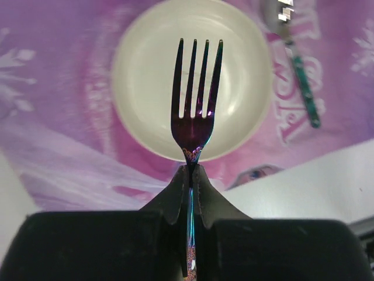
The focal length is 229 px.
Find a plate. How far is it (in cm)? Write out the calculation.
Position in the image: (140, 88)
Edge pixels: (111, 80), (271, 80)
Apparent size = 271 - 111 = 160 px
Physical size ~ 20.9 cm
Distance from the camera = focal length * physical size / apparent size = 229 * 20.9 / 160 = 29.9 cm
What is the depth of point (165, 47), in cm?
28.0
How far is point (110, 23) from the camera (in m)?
0.269
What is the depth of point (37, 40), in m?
0.265
